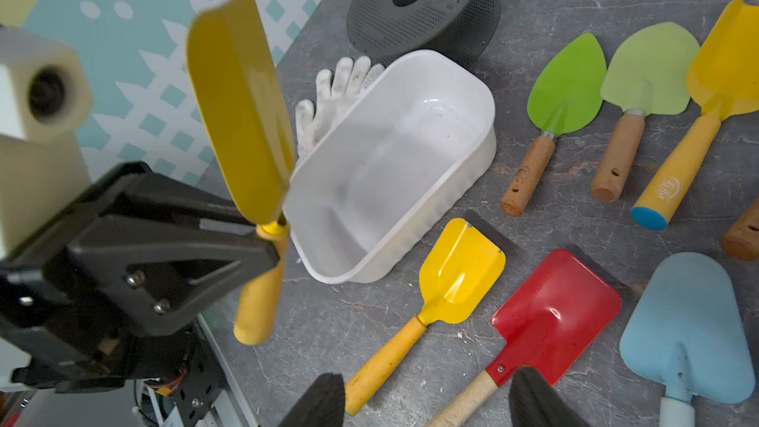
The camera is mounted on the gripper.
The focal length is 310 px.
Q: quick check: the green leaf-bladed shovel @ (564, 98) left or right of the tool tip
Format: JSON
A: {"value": "right"}
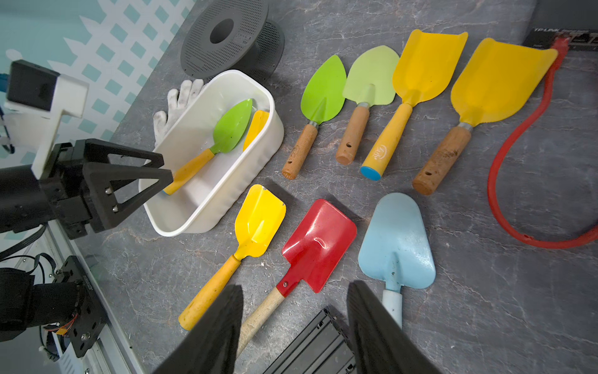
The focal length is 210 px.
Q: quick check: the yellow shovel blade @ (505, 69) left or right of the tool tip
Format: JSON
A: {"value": "right"}
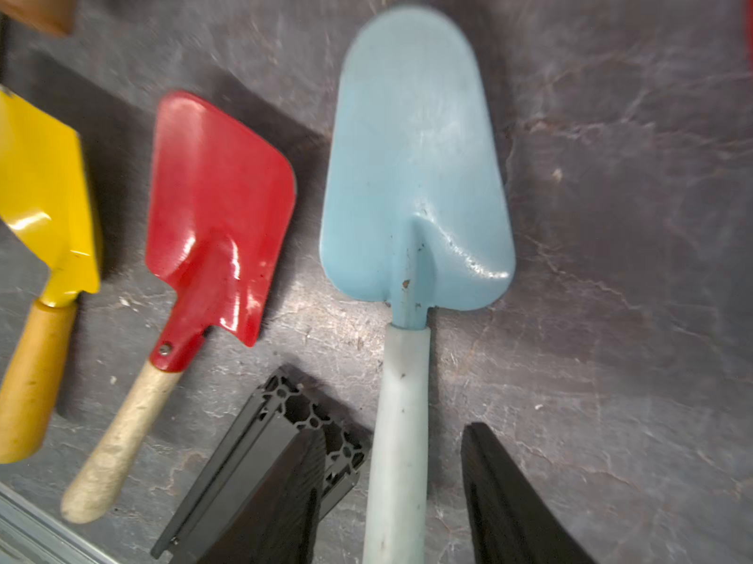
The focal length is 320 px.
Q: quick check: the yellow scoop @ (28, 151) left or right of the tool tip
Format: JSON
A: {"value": "left"}
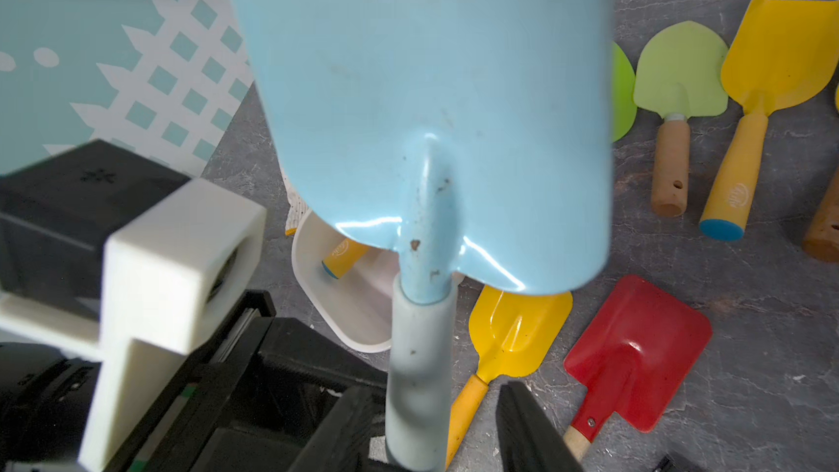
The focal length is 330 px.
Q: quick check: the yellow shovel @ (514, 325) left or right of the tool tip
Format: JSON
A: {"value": "right"}
